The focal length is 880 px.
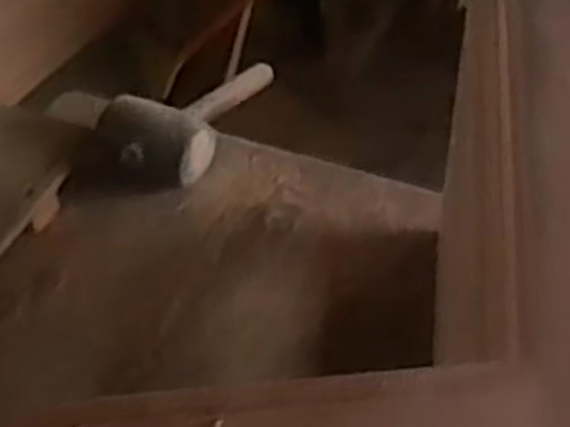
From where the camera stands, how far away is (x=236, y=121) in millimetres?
2141

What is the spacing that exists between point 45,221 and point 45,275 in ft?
0.242

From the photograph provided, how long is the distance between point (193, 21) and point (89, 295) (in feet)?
4.943

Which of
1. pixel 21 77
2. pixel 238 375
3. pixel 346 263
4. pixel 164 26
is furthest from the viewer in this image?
pixel 164 26

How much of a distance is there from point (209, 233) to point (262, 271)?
0.286ft

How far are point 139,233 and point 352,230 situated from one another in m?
0.263

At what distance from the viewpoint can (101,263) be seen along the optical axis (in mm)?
1094

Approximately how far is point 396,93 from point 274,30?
0.324 metres

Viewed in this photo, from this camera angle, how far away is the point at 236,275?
1.071 metres

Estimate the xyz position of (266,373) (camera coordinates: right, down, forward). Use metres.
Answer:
(-0.018, 0.173, 0.965)

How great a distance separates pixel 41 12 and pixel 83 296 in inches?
46.90

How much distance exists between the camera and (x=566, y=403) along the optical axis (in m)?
0.270

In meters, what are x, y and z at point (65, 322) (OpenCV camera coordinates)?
(-0.247, 0.124, 1.043)

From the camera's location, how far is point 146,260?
109.2cm

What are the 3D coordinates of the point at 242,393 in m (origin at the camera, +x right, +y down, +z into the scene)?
(-0.013, 0.057, 0.285)

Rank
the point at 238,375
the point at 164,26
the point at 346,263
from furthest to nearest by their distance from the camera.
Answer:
the point at 164,26 > the point at 346,263 > the point at 238,375

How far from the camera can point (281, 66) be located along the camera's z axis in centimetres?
212.4

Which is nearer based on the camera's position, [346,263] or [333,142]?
[346,263]

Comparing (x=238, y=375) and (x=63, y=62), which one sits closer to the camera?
(x=238, y=375)

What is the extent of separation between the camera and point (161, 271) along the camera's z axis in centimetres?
108.4

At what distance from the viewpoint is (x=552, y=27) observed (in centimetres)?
39.4

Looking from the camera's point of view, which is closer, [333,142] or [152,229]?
[152,229]

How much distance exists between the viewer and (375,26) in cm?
203.1
